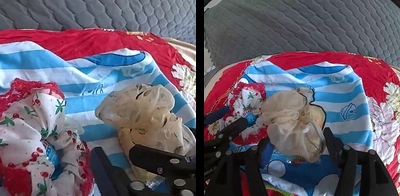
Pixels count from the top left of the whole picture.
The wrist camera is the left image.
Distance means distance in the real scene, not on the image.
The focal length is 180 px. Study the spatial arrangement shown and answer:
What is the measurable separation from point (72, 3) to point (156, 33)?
39.5cm

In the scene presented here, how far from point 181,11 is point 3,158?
862 millimetres

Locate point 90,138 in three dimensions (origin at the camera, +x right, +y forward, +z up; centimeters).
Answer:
(-0.8, 20.8, -4.7)

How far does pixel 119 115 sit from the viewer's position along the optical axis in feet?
0.582

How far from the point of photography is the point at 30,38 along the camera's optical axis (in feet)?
1.059

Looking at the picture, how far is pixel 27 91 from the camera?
13.2cm

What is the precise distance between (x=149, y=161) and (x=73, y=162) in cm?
6.5

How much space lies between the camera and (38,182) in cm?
9.5

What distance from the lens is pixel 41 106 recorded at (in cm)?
13.1

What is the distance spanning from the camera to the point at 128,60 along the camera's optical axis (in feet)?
0.819

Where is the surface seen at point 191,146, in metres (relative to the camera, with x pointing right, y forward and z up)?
(0.095, 0.158, -0.044)

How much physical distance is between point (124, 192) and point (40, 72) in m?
0.162

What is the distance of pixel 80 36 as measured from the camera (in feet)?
1.227

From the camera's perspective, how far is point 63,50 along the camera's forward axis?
0.320 m

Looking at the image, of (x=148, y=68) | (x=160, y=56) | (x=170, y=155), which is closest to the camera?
(x=170, y=155)

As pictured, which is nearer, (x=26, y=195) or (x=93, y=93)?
(x=26, y=195)

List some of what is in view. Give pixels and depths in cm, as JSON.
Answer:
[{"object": "blue-and-white striped cartoon cloth", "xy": [73, 79], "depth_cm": 22.2}]

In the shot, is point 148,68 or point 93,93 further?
point 148,68
